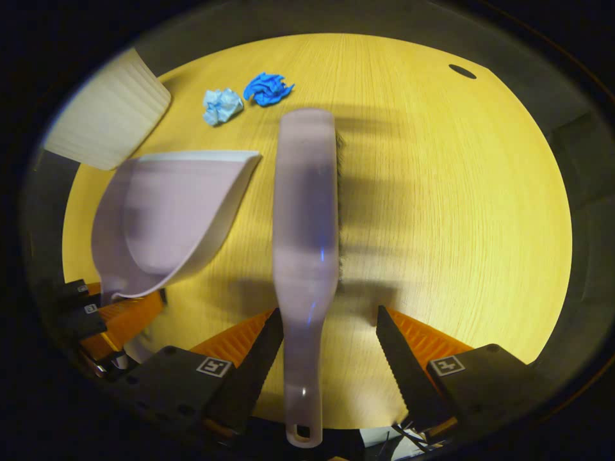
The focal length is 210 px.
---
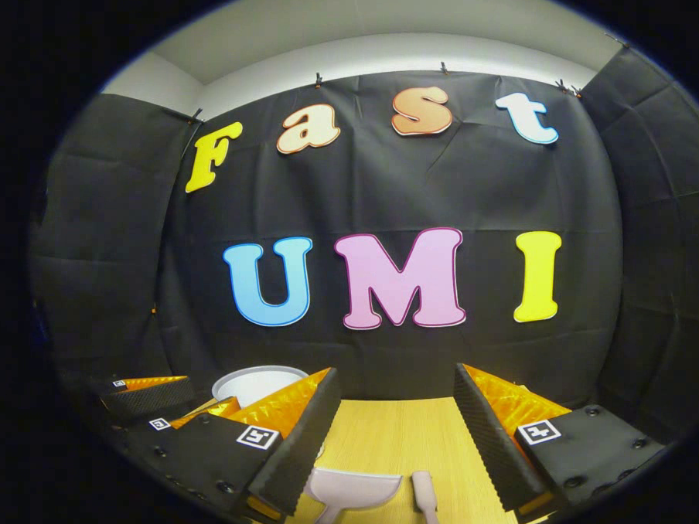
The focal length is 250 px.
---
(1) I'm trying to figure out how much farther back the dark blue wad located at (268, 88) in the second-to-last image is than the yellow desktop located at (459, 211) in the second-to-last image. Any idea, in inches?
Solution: Looks like 1.0 inches.
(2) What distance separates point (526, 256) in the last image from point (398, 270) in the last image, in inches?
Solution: It's about 9.7 inches.
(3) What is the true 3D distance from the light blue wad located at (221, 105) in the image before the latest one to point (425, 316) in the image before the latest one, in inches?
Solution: I get 12.0 inches.
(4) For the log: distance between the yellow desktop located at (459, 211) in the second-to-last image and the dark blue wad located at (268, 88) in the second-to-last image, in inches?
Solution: About 9.2 inches, straight-line.
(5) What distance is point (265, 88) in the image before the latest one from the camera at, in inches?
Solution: The depth is 6.5 inches.
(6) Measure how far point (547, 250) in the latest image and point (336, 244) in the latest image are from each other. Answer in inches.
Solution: 16.2 inches or so.
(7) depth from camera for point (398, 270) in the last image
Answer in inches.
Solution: The camera is 17.1 inches from point (398, 270) in the last image.
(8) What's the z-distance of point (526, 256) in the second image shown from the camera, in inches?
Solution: I'd say 14.7 inches.
